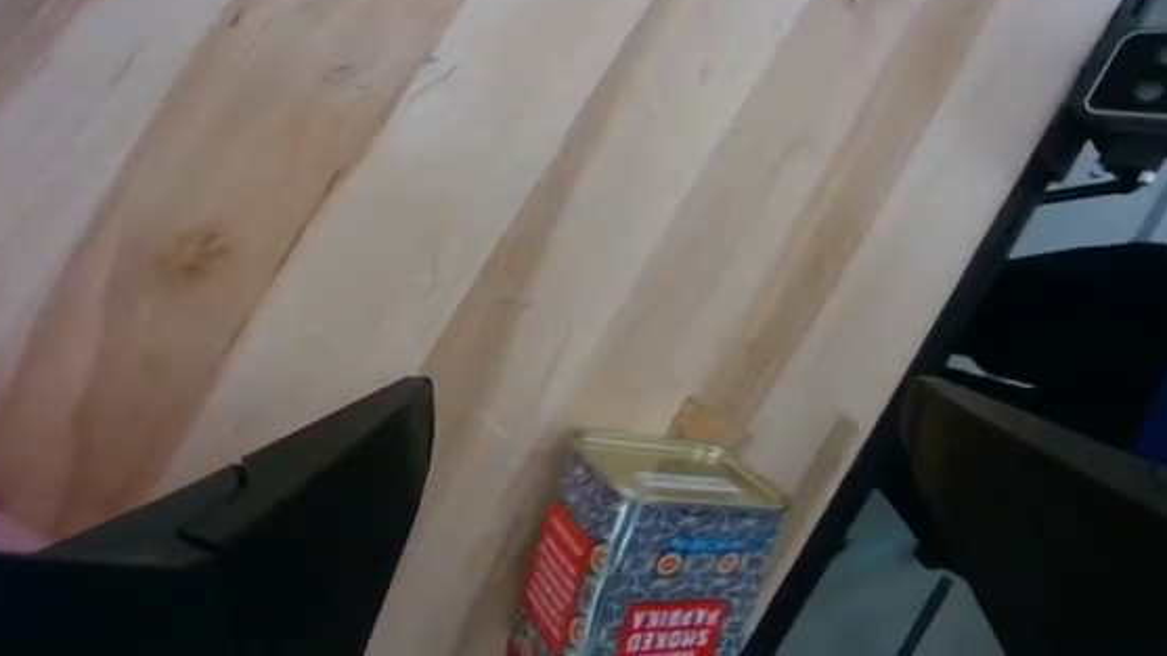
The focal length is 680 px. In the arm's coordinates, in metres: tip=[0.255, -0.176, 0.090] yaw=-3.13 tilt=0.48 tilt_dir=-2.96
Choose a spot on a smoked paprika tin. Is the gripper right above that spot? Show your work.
Smoked paprika tin: at (661, 522)
Going straight down, the gripper lands at: (488, 267)
Offset right in the image ~ 0.031 m
Offset up in the image ~ -0.067 m
Image right, in the arm's axes = (cos(yaw), sin(yaw)) = (cos(-3.13), sin(-3.13)) = (-1.000, -0.012)
Image up, in the arm's axes = (-sin(yaw), cos(yaw)) = (0.012, -1.000)
Move = offset right * image right + offset up * image up = 0.031 * (-1.000, -0.012) + (-0.067) * (0.012, -1.000) = (-0.032, 0.067) m
Goal = tip + move = (0.255, -0.176) + (-0.032, 0.067) = (0.223, -0.109) m
Length of the move = sqrt((-0.032)**2 + 0.067**2) = 0.074 m
Lined up (within 0.02 m)? 0.074 >= 0.02, so no
